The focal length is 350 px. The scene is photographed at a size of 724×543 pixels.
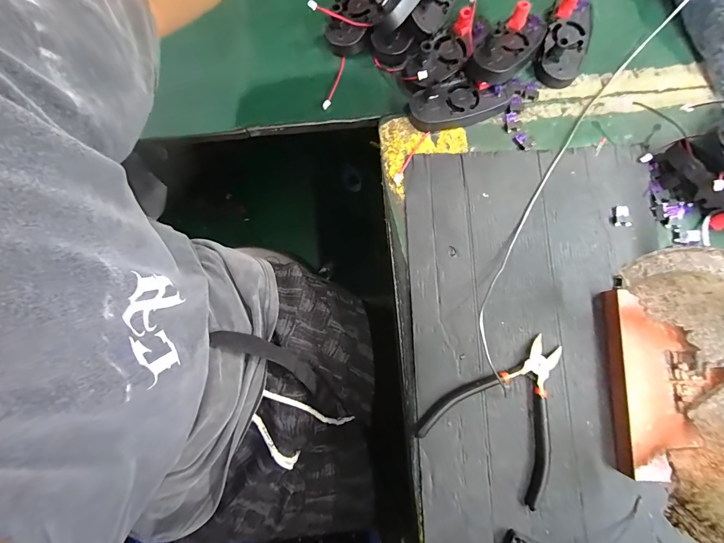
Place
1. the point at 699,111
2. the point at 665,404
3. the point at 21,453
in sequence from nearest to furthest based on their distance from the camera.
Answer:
the point at 21,453 < the point at 665,404 < the point at 699,111

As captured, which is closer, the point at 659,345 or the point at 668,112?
the point at 659,345

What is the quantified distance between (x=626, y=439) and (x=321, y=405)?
1.087 ft

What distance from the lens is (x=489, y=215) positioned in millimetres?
373

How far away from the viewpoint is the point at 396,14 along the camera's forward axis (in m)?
0.36

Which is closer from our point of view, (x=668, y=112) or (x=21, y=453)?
(x=21, y=453)

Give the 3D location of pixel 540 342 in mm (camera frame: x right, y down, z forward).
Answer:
(177, 71, 345)

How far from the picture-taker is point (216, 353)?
0.38 metres

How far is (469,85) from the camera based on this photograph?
1.267 feet

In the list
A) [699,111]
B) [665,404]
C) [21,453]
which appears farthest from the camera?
[699,111]

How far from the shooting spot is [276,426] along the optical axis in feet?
1.38

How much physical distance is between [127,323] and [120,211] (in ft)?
0.23

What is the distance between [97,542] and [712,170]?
2.018 ft

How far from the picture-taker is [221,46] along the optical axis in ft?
1.46

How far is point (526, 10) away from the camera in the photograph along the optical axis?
38.0 centimetres

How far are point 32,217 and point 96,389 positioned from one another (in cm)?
9.0

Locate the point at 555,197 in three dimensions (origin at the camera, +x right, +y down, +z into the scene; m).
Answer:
(0.208, -0.079, 0.374)

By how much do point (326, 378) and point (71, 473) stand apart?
0.901 feet

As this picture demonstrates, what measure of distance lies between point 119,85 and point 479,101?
0.34 m

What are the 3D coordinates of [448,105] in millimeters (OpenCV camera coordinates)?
(96, -183, 383)

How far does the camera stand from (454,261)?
0.37m

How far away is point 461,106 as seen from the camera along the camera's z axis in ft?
1.25

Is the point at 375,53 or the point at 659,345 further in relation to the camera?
the point at 375,53
